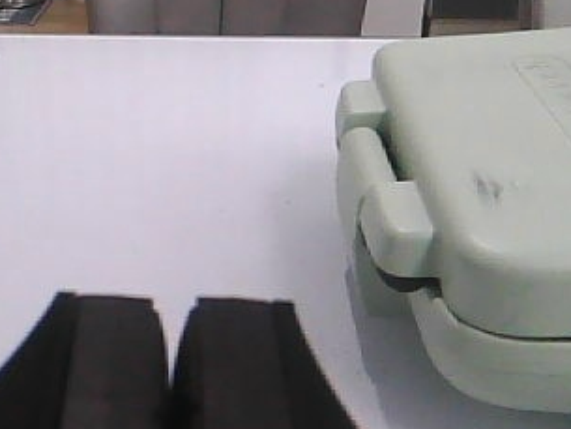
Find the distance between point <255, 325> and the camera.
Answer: 4.2 inches.
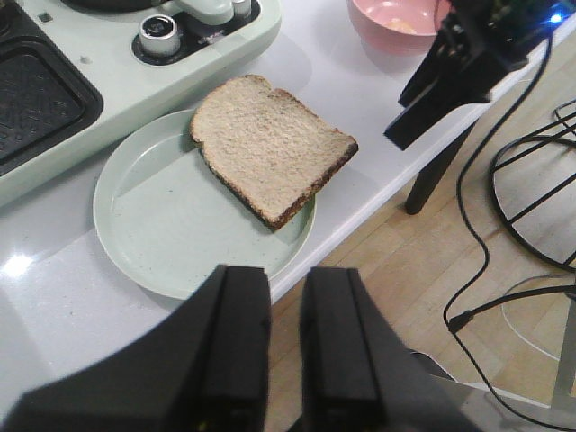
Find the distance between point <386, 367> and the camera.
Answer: 3.0 inches.
